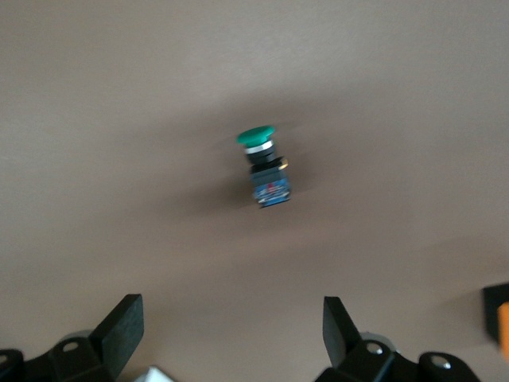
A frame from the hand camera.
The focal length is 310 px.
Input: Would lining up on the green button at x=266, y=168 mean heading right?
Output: yes
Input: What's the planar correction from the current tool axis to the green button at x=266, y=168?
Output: right 0.022 m and up 0.066 m
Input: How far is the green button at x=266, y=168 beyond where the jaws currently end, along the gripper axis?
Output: 0.156 m
